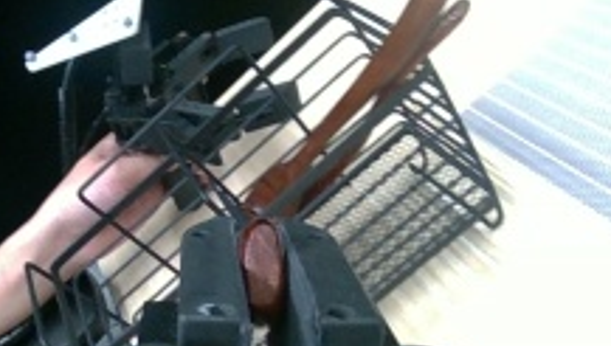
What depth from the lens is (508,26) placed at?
43.4cm

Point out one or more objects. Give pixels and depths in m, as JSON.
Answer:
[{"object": "reddish stub", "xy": [263, 265], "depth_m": 0.099}]

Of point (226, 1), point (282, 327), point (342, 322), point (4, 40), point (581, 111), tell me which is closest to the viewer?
point (342, 322)

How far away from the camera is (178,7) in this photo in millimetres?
1133

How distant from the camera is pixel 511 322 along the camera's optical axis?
0.319 meters

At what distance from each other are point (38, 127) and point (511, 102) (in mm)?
998

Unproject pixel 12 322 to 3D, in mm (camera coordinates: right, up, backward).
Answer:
(-211, -108, -408)

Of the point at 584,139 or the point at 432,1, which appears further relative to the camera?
the point at 584,139

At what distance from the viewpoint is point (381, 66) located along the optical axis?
254 millimetres

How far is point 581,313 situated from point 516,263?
0.131 feet

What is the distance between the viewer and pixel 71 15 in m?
1.055

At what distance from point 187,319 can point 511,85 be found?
14.32 inches

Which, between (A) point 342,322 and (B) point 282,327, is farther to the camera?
(B) point 282,327

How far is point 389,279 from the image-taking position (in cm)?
34.8

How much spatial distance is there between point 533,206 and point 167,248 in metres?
0.260

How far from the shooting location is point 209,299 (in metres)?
0.079

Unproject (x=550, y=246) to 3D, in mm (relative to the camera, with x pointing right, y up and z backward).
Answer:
(121, -38, -334)

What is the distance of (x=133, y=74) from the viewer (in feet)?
1.260
